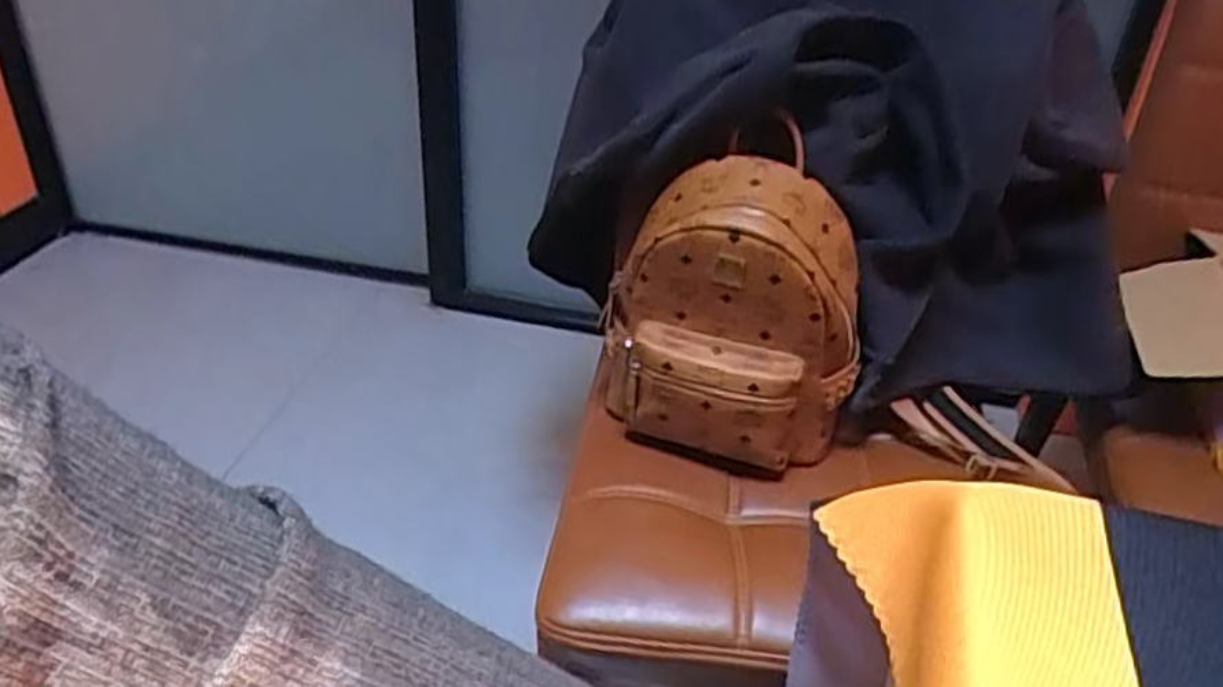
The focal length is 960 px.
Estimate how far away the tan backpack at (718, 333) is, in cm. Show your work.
Edge pixels: (736, 156), (736, 464)
Real size: about 27.0 cm
Size in the image = 464 - 156 = 308 px
Depth = focal length * real size / size in the image = 960 * 27.0 / 308 = 84.2 cm
